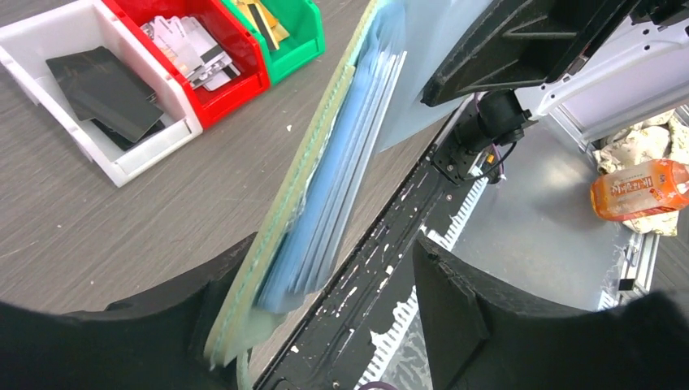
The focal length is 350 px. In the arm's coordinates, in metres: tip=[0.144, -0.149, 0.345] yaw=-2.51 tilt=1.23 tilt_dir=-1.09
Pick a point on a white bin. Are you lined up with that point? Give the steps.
White bin: pixel (77, 28)
Spot straight below the gripper: (241, 291)
Gap right in the picture ≈ -0.215 m
Gap up in the picture ≈ 0.281 m
Picture right, in the arm's axes = (cos(yaw), sin(yaw)) = (cos(-2.51), sin(-2.51)) = (-0.807, -0.590)
Picture up, in the arm's axes = (-sin(yaw), cos(yaw)) = (0.590, -0.807)
Move = gap right * picture right + gap up * picture up = -0.215 * (-0.807, -0.590) + 0.281 * (0.590, -0.807) = (0.339, -0.100) m
New position = tip + move = (0.144, -0.149) + (0.339, -0.100) = (0.483, -0.249) m
Length of the move = sqrt(0.339^2 + (-0.100)^2) = 0.353 m
Lined up (within 0.02 m)? 0.353 >= 0.02, so no
